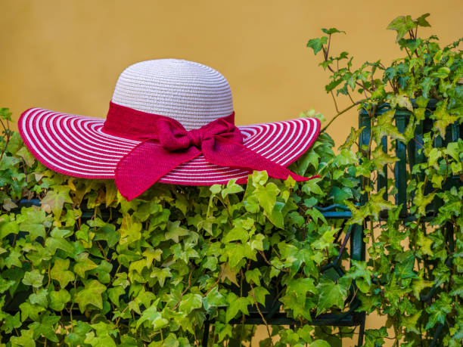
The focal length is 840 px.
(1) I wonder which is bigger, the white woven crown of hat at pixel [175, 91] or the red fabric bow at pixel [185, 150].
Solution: the red fabric bow
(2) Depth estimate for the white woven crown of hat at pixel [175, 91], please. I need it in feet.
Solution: 4.2 feet
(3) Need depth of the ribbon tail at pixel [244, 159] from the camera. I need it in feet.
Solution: 4.0 feet
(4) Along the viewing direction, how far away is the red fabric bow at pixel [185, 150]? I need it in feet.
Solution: 4.1 feet
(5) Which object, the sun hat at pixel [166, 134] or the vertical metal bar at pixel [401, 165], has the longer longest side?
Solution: the sun hat
